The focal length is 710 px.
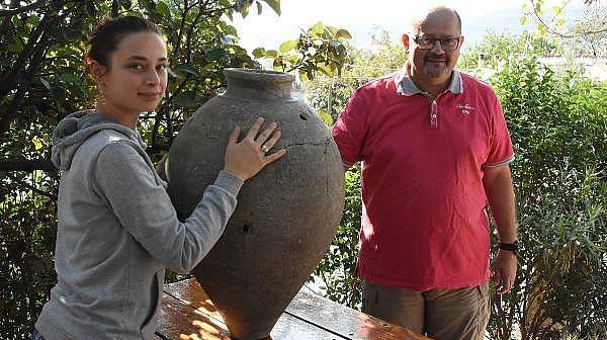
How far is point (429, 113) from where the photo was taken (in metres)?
2.71

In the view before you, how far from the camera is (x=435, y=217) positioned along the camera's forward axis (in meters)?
2.68

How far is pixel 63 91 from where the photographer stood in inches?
106

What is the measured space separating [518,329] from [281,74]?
2845mm

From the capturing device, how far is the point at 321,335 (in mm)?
2465

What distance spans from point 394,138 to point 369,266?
0.53 metres

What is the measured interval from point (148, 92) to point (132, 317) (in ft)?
1.91

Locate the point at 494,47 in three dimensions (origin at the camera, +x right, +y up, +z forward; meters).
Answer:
(3.81, 2.46, 14.17)

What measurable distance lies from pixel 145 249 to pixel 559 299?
2891 millimetres

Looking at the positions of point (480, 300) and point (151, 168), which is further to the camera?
point (480, 300)

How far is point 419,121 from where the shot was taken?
271 cm

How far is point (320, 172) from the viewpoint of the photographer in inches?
83.0

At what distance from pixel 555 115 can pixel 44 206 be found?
9.64 feet

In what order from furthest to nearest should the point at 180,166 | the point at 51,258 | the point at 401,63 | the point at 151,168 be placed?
the point at 401,63
the point at 51,258
the point at 180,166
the point at 151,168

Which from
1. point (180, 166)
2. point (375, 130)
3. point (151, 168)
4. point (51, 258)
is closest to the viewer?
point (151, 168)

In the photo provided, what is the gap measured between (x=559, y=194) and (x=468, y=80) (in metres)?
1.49

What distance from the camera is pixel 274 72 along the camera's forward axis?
7.32ft

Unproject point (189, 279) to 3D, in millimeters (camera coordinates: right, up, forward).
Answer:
(-493, -476, 3070)

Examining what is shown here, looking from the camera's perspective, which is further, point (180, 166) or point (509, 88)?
point (509, 88)

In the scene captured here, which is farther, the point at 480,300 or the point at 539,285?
the point at 539,285

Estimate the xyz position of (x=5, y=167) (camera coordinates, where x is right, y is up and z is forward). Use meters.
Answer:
(-1.27, 0.01, 3.01)

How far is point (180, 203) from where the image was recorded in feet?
6.81

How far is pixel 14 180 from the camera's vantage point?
11.0ft
